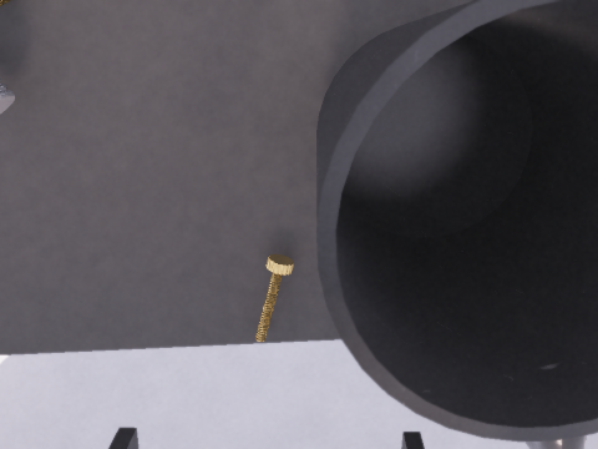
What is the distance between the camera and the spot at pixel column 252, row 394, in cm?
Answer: The camera is 71.1cm from the spot at pixel column 252, row 394.
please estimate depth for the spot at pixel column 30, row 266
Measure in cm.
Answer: Close to 19.9cm.
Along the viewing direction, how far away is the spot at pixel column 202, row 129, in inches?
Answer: About 7.1in from the camera.
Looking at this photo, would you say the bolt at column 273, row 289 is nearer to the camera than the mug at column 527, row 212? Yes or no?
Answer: no
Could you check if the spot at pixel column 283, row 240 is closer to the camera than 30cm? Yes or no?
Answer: yes
